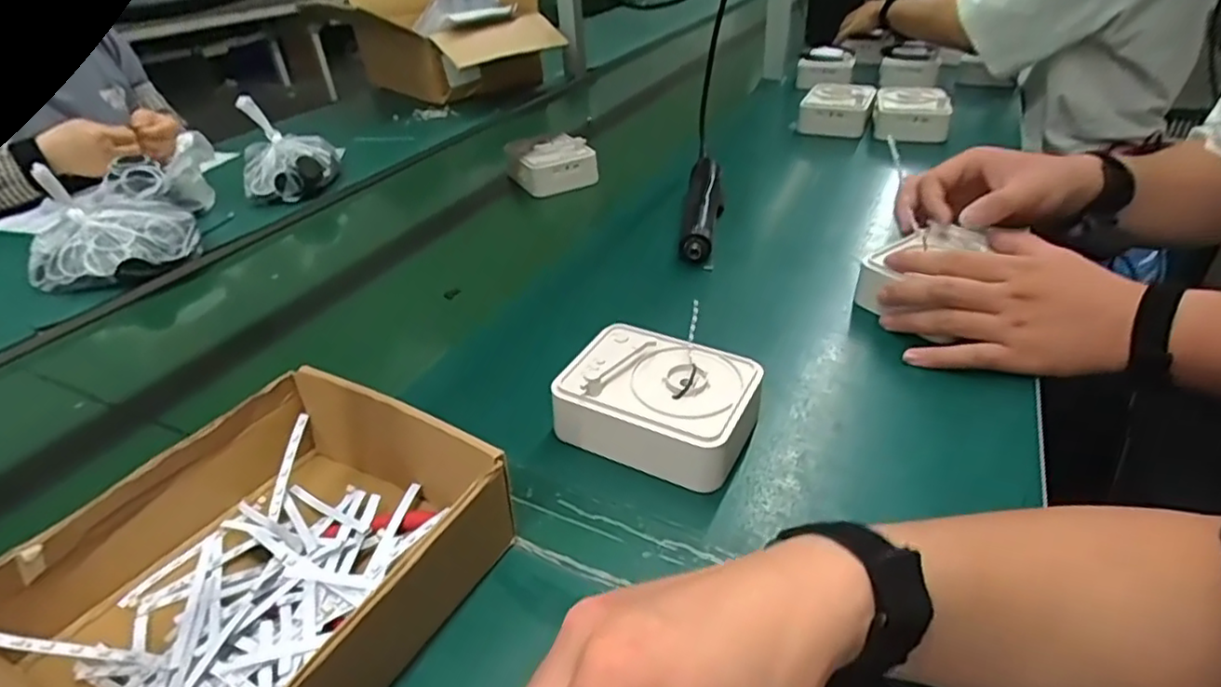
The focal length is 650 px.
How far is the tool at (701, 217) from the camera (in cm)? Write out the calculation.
Edge pixels: (712, 158), (693, 264)
Actual size parallel to the image plane ≈ 12.1 cm
Apparent size = √((712 - 693)² + (264 - 158)²) = 108 px
Depth = focal length × actual size / apparent size = 650 × 12.1 / 108 = 72.8 cm
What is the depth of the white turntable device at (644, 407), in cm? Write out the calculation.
Edge pixels: (563, 370), (748, 440)
Actual size parallel to the image plane ≈ 13.9 cm
Apparent size = √((748 - 563)² + (440 - 370)²) = 198 px
Depth = focal length × actual size / apparent size = 650 × 13.9 / 198 = 45.6 cm
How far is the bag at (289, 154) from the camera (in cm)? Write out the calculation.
Edge pixels: (244, 150), (344, 150)
Actual size parallel to the image plane ≈ 14.1 cm
Apparent size = 344 - 244 = 100 px
Depth = focal length × actual size / apparent size = 650 × 14.1 / 100 = 91.7 cm
